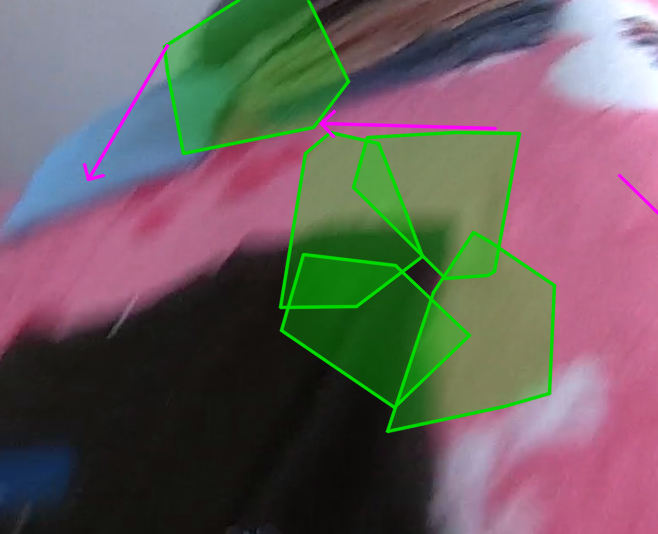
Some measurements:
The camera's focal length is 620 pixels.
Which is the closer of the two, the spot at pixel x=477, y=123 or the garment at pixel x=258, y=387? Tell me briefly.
The garment at pixel x=258, y=387 sits closer.
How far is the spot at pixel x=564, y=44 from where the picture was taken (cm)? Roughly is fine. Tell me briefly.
Around 37 centimetres.
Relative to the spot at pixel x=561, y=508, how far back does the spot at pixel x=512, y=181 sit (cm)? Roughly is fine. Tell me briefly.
My estimate is 13 centimetres.
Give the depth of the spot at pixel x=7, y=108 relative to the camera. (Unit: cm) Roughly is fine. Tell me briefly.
I'd say 161 centimetres.
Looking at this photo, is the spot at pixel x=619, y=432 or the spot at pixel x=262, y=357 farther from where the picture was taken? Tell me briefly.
It would be the spot at pixel x=262, y=357.
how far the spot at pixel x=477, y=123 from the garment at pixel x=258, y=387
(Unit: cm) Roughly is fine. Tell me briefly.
Just about 19 centimetres.
